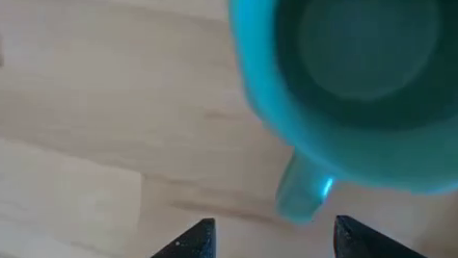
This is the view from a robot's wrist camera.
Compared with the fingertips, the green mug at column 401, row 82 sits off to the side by 6.8 centimeters to the right.
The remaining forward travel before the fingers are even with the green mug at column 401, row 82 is 7.9 centimeters.
